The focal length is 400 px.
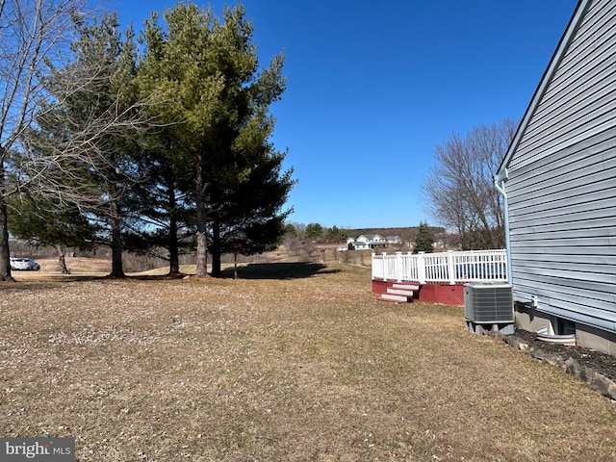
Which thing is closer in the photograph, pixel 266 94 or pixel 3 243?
pixel 3 243

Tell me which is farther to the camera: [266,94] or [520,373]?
[266,94]

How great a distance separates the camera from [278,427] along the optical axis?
328 centimetres

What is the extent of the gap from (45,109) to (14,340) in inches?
333

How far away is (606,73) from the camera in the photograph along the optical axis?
5.30 m

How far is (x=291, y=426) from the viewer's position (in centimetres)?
329

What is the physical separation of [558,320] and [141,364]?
634 centimetres

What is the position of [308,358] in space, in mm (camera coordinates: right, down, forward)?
(6, 1677, 5250)

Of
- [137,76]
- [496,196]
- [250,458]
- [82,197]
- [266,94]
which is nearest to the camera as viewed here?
[250,458]

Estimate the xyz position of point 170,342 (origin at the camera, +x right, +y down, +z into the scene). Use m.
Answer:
(-2.04, 1.66, 5.95)

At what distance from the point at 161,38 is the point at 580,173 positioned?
1468 centimetres

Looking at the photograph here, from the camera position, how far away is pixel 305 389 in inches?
163

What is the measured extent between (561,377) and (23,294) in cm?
1128

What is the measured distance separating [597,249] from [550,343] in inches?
64.6

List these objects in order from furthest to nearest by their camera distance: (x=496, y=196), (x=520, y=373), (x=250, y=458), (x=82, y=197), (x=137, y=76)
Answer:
1. (x=496, y=196)
2. (x=137, y=76)
3. (x=82, y=197)
4. (x=520, y=373)
5. (x=250, y=458)

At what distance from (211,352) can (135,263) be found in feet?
135

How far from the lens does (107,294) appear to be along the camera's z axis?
34.6 ft

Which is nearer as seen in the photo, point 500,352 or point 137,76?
point 500,352

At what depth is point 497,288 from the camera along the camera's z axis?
21.9 ft

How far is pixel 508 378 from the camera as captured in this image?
14.7 feet

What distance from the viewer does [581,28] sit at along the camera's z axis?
5.96 meters

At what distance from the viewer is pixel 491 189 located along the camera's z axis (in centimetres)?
2252

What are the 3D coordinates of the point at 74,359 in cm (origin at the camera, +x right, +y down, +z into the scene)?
(-292, 161, 499)
